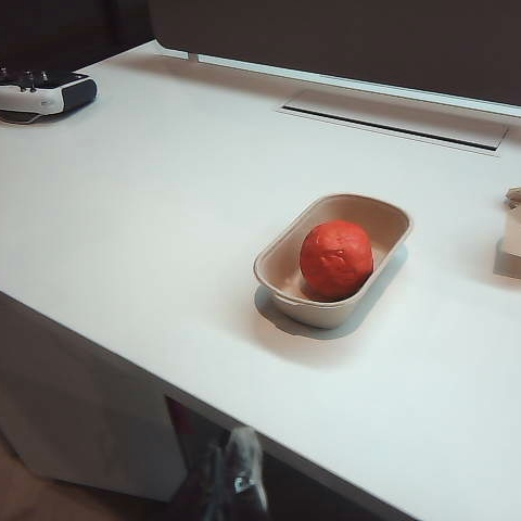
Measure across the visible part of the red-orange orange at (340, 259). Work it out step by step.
Physical size ≈ 7.0 cm
Opposite edges: (300, 267), (373, 254)
Size in pixels = √((373 − 300)² + (267 − 254)²) = 74 px
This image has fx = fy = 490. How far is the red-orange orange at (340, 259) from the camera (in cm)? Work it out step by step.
Distance = focal length × physical size ÷ size in pixels = 490 × 7.0 ÷ 74 = 46.4 cm
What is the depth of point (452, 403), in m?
0.402
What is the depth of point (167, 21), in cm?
108.3
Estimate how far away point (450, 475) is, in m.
0.356
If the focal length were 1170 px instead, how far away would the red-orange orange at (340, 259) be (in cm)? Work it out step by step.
Distance = focal length × physical size ÷ size in pixels = 1170 × 7.0 ÷ 74 = 110.7 cm
